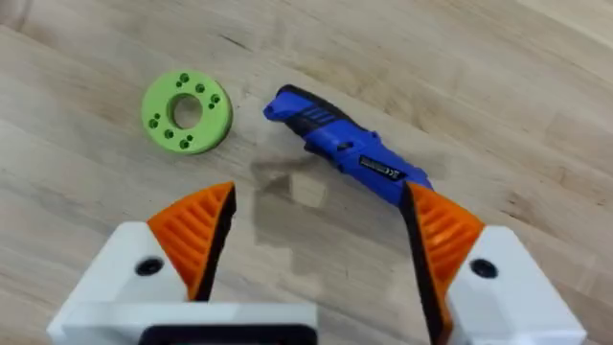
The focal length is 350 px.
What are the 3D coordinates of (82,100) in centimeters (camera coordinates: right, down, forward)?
(-23.5, -7.0, 36.1)

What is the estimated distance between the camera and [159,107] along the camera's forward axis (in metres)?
0.34

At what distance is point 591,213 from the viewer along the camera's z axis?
38.2 centimetres

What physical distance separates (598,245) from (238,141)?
407mm

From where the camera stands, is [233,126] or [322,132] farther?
[233,126]

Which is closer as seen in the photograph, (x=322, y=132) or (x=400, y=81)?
(x=322, y=132)

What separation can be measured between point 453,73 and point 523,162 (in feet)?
0.40

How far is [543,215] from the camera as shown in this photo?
1.246 feet

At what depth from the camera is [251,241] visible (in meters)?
0.37

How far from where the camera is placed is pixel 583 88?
0.38 meters

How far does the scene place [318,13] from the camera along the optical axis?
37.0cm

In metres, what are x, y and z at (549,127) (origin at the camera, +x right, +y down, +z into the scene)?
(0.257, -0.043, 0.377)

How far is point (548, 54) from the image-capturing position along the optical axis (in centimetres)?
37.6

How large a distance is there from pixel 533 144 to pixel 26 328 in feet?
1.85

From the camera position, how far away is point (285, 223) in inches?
14.55

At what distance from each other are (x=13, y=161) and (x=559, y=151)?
0.57 m

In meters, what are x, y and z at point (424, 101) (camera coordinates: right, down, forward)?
(0.121, -0.071, 0.373)

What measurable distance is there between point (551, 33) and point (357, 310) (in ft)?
1.19

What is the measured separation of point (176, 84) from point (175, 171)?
0.290 ft

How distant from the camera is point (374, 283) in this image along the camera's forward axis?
1.221 feet
